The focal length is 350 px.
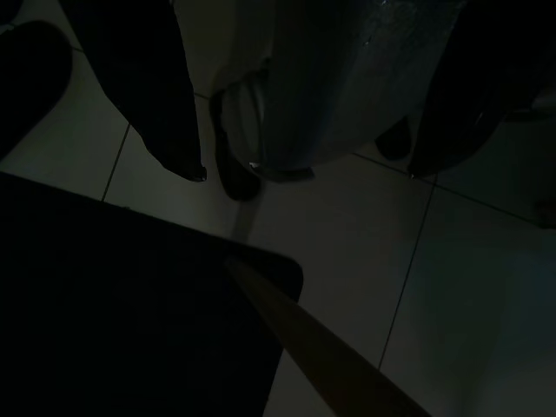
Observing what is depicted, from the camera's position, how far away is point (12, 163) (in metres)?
0.56

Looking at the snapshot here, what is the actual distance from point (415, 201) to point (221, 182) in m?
0.36

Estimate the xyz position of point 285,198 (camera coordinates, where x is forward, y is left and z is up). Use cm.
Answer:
(61.5, -1.2, 2.9)

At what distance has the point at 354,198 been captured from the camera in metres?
0.63

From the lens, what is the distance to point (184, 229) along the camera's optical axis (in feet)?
1.93

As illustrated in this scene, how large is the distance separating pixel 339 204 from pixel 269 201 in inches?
5.03

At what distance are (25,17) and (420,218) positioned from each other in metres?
0.75

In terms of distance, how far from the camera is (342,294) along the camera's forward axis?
643 mm

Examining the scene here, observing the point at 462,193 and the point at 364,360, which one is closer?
the point at 364,360

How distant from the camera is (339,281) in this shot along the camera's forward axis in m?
0.64

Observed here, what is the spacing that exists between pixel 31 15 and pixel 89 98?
5.86 inches

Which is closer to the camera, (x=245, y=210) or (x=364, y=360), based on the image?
(x=364, y=360)

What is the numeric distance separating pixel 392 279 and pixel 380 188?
17.6 centimetres

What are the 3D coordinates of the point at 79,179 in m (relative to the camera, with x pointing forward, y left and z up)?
(0.574, 0.335, 0.060)

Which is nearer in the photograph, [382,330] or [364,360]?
[364,360]

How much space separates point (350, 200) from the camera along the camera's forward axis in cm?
63.3

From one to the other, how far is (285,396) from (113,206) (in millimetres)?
463

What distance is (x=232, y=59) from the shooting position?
0.57 meters

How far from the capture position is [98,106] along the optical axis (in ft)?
1.87

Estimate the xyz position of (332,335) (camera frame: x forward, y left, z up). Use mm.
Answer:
(306, -48, -108)

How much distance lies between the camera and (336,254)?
63.6 cm
